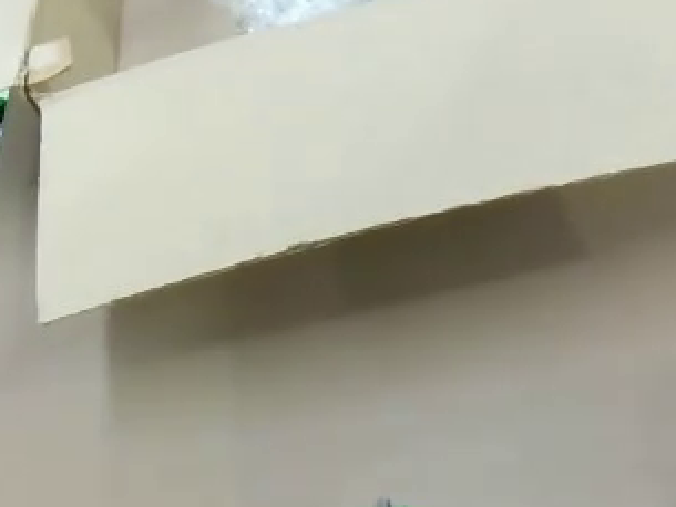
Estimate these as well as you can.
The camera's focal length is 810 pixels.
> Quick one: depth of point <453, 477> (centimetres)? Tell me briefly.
About 34.5 centimetres.
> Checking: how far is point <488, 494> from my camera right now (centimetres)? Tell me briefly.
That's 33.6 centimetres.
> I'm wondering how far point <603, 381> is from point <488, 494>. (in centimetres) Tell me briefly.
Somewhere around 7.4 centimetres.
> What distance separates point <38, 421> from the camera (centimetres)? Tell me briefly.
42.1 centimetres.
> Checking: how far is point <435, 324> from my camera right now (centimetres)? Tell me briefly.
Roughly 38.6 centimetres.
